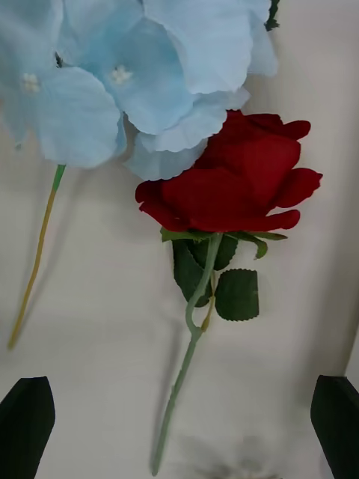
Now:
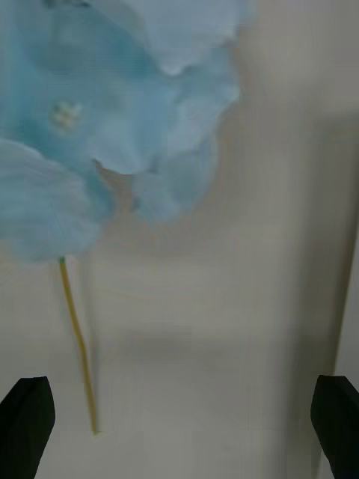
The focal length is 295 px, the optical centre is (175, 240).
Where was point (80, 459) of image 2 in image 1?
[119, 352]
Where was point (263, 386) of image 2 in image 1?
[302, 302]
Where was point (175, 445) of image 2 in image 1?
[209, 352]
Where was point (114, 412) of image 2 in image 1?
[158, 307]
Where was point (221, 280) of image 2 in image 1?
hidden
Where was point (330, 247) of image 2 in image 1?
out of view
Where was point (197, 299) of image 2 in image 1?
hidden
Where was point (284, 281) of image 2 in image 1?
[338, 190]
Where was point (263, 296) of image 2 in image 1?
[316, 203]
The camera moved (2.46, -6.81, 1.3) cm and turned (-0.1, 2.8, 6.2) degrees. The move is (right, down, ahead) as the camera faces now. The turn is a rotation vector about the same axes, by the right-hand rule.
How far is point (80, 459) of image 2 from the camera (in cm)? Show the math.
Match in image 1: (119, 352)
Lens distortion: small
Corrected for the turn = (119, 352) rotated by (0.1, -2.8, -6.2) degrees = (117, 359)
Shift in y = 359 − 459 = -100 px
Pixels from centre = 359 − 240 = 119 px
Depth = (focal length × move down − pixels from centre × move ahead) / shift = (295 × (-6.81) − 119 × 1.3) / (-100) = (-2008.95 − 154.7) / (-100) = -2163.65 / (-100) = 21.6 cm
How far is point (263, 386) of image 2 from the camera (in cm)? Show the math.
Match in image 1: (302, 302)
Lens distortion: small
Corrected for the turn = (302, 302) rotated by (0.1, -2.8, -6.2) degrees = (291, 287)
Shift in y = 287 − 386 = -99 px
Pixels from centre = 287 − 240 = 47 px
Depth = (focal length × move down − pixels from centre × move ahead) / shift = (295 × (-6.81) − 47 × 1.3) / (-99) = (-2008.95 − 61.1) / (-99) = -2070.05 / (-99) = 20.9 cm
